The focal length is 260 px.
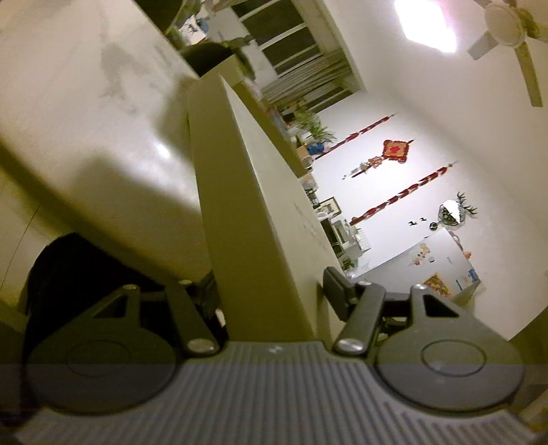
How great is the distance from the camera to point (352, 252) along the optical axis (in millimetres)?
2003

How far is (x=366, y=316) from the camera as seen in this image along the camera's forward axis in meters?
0.074

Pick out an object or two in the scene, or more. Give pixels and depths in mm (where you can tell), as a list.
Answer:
- pale cardboard box (247, 192)
- dark container (209, 56): 840 mm
- white table (86, 130): 152 mm
- dark chair (69, 274)

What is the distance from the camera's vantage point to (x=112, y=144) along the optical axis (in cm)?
18.1

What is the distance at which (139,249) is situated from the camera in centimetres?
16.7

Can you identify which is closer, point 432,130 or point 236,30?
point 432,130

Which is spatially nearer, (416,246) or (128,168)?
(128,168)

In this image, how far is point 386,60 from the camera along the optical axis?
8.704 ft

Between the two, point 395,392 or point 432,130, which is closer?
point 395,392

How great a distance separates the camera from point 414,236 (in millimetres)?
1956

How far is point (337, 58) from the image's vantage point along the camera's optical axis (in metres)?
3.884

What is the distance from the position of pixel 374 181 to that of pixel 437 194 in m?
0.710

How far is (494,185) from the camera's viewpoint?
1.685m

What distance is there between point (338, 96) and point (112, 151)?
429.1cm

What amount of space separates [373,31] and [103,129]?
3.504m

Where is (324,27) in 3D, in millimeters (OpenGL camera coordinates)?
(800, 3143, -3412)

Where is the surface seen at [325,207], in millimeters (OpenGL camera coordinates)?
(504, 55, -2620)

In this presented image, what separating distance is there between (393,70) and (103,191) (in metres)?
3.536
